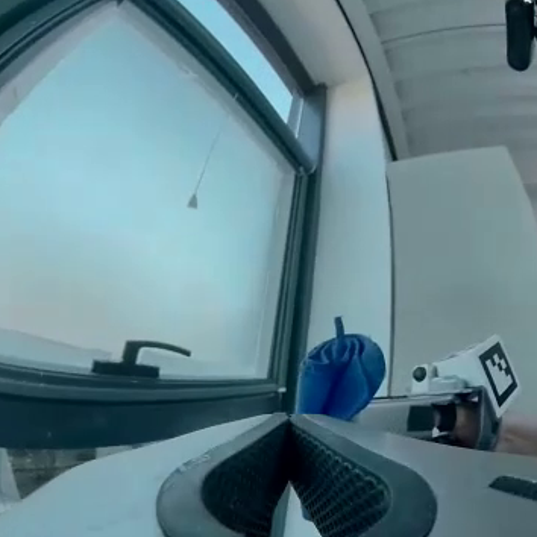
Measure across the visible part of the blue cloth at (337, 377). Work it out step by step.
Physical size ≈ 5.2 cm
Opposite edges: (306, 357), (371, 399)
Size in the image = √((371 − 306)² + (399 − 357)²) = 77 px
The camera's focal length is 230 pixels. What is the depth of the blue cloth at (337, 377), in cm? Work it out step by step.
Depth = focal length × physical size / size in the image = 230 × 5.2 / 77 = 15.5 cm
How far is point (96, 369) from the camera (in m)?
0.299
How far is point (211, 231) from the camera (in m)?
0.508
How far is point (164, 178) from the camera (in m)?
0.401
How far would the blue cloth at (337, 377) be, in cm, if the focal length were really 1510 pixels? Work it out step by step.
Depth = focal length × physical size / size in the image = 1510 × 5.2 / 77 = 102.0 cm
